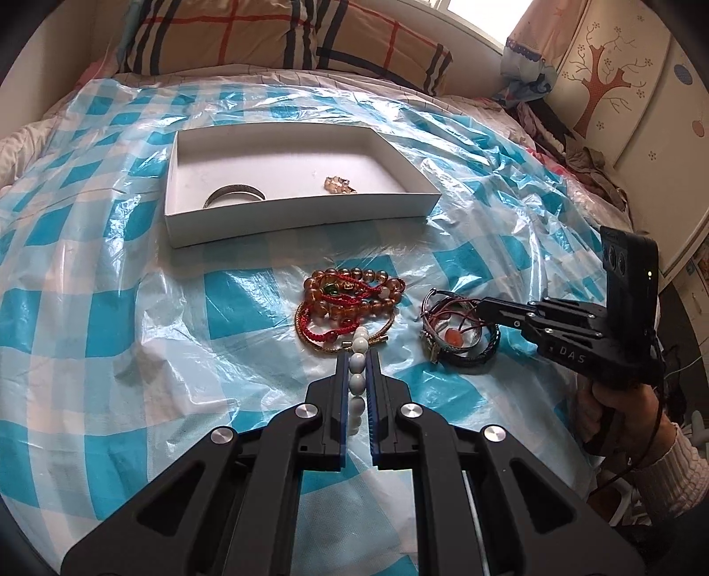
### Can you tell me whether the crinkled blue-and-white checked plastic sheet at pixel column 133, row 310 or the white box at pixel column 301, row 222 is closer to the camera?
the crinkled blue-and-white checked plastic sheet

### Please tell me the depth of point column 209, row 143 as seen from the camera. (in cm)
roughly 27.7 centimetres

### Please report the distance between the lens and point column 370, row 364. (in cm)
roughly 10.8 centimetres

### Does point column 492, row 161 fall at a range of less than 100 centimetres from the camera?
yep

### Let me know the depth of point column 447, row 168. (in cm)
roughly 41.7 centimetres

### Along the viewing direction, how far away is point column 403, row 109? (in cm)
roughly 61.0 centimetres

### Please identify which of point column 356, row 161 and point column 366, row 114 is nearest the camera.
point column 356, row 161

